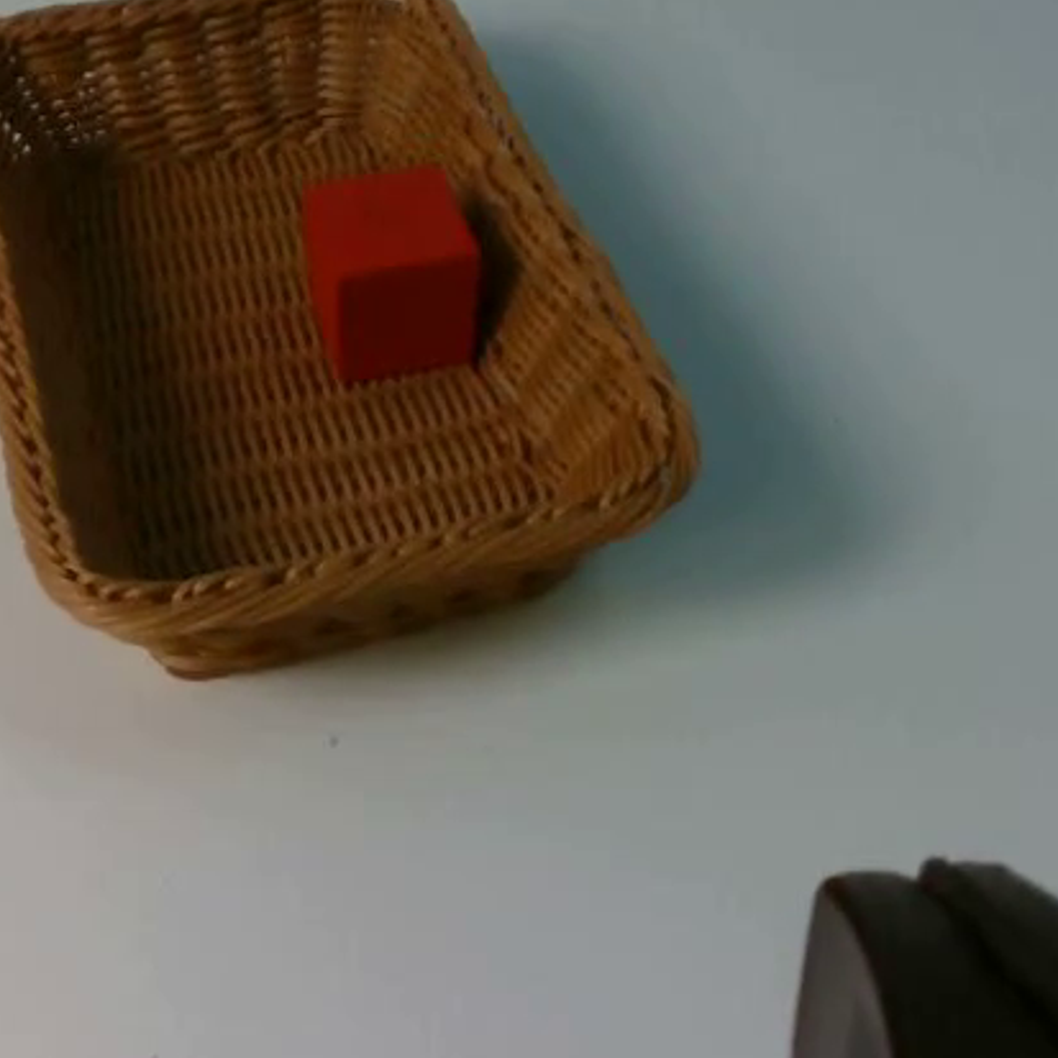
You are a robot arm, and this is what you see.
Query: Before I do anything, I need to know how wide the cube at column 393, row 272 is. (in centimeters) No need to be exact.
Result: about 6 cm
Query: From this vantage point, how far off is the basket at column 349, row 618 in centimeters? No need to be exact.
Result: about 48 cm
